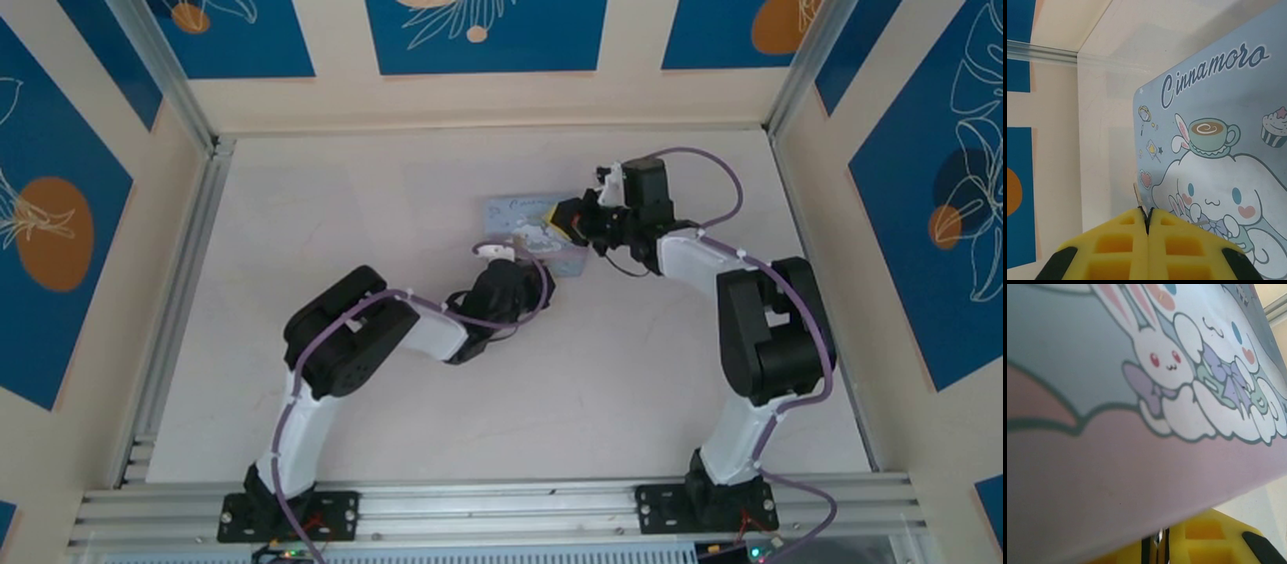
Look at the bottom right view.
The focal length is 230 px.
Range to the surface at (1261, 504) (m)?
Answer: Looks like 0.22 metres.
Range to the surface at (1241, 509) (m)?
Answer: Looks like 0.19 metres.
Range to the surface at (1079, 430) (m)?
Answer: Looks like 0.03 metres.
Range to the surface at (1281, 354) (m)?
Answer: Looks like 0.55 metres.
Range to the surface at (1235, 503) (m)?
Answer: Looks like 0.18 metres.
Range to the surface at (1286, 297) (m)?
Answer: Looks like 0.53 metres.
